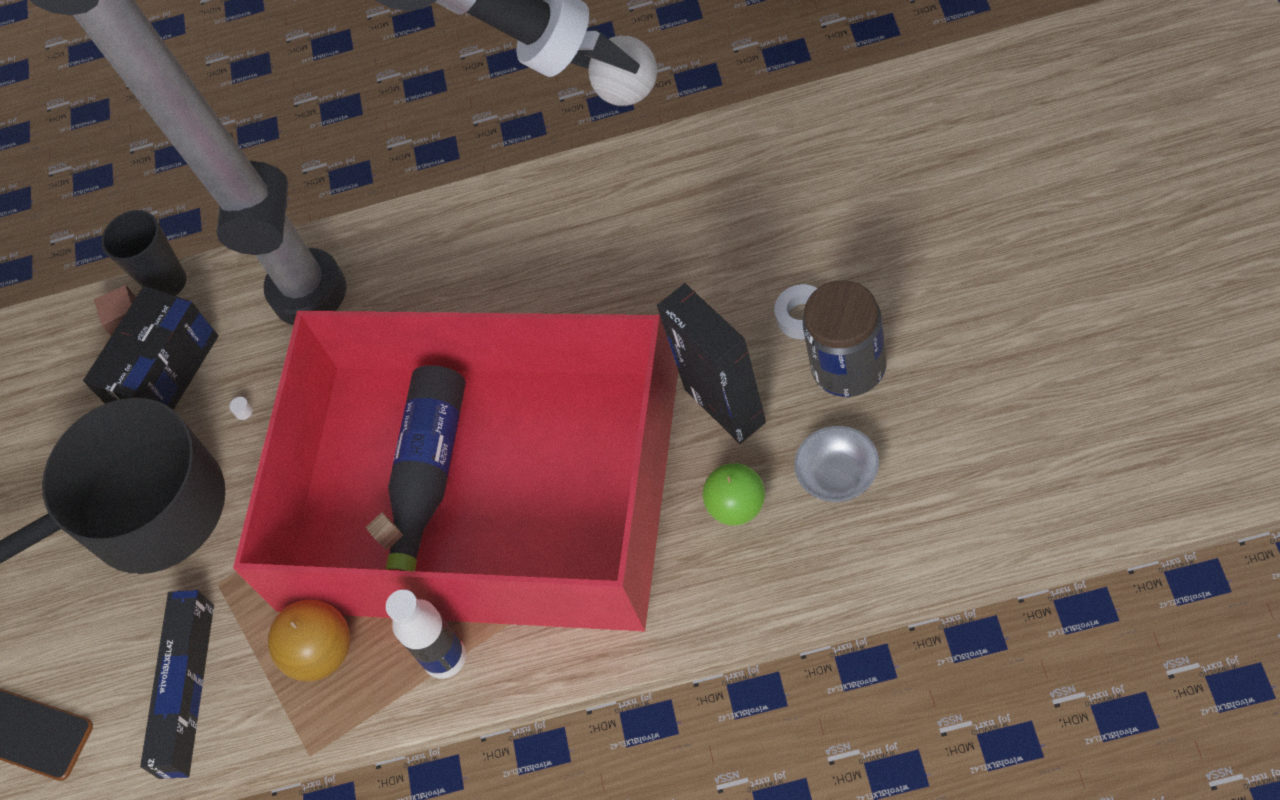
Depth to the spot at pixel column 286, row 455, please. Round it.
1.8 metres

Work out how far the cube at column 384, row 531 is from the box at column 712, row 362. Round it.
0.4 metres

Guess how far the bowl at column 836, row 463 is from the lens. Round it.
1.7 metres

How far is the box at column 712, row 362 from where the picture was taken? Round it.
1.6 metres

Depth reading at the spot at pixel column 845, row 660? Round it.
2.6 metres

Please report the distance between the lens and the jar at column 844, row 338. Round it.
1.7 metres

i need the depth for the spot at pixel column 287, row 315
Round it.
1.9 metres

